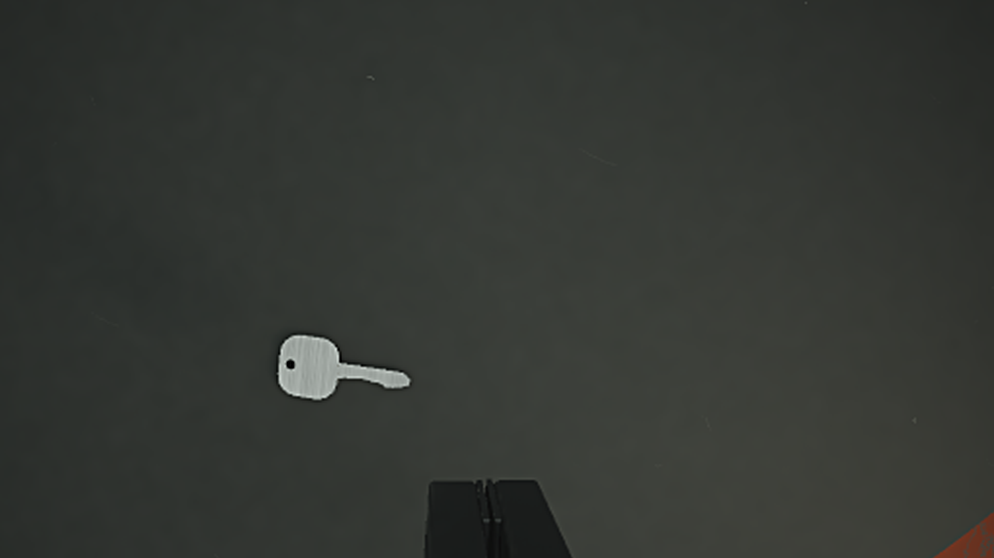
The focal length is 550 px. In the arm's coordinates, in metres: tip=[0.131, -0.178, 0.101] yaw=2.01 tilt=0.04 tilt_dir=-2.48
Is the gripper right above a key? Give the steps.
Key: pixel (324, 369)
Going straight down, the gripper lands at: (470, 436)
Error right in the image ~ -0.057 m
Error up in the image ~ 0.027 m
Image right, in the arm's axes = (cos(yaw), sin(yaw)) = (cos(2.01), sin(2.01)) = (-0.425, 0.905)
Image up, in the arm's axes = (-sin(yaw), cos(yaw)) = (-0.905, -0.425)
Move = error right * image right + error up * image up = -0.057 * (-0.425, 0.905) + 0.027 * (-0.905, -0.425) = (0.000, -0.063) m
Target = tip + move = (0.131, -0.178) + (0.000, -0.063) = (0.131, -0.241) m
Length of the move = sqrt(0.000**2 + (-0.063)**2) = 0.063 m
Lined up (within 0.02 m)? 0.063 >= 0.02, so no
